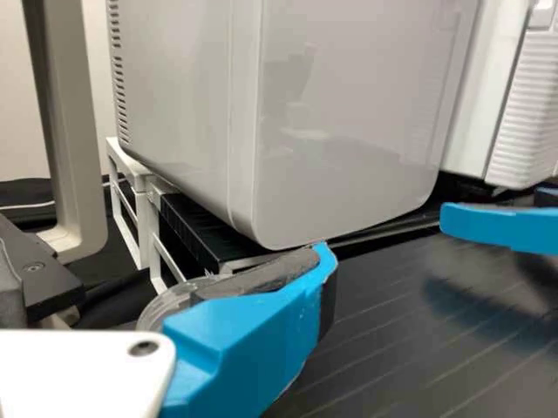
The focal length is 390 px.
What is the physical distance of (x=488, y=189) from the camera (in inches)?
18.63

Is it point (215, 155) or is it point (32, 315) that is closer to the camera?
point (32, 315)

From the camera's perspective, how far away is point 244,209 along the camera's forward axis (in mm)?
300

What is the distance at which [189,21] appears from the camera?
31.2 cm

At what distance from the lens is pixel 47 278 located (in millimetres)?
242

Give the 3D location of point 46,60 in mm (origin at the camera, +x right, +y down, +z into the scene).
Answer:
(-152, -97, 261)

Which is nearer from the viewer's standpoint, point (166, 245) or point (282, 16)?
point (282, 16)

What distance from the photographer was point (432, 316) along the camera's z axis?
271 millimetres

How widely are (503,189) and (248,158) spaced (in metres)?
0.37

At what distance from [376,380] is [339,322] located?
0.165 ft

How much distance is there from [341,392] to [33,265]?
0.673ft

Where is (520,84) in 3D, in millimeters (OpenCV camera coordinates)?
(256, -127, 413)

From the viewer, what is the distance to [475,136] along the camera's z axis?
1.492 ft

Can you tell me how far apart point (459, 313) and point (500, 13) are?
322 millimetres

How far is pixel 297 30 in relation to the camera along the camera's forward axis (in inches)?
10.41

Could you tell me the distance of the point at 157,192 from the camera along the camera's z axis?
1.585ft

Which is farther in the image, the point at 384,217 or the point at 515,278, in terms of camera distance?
the point at 384,217
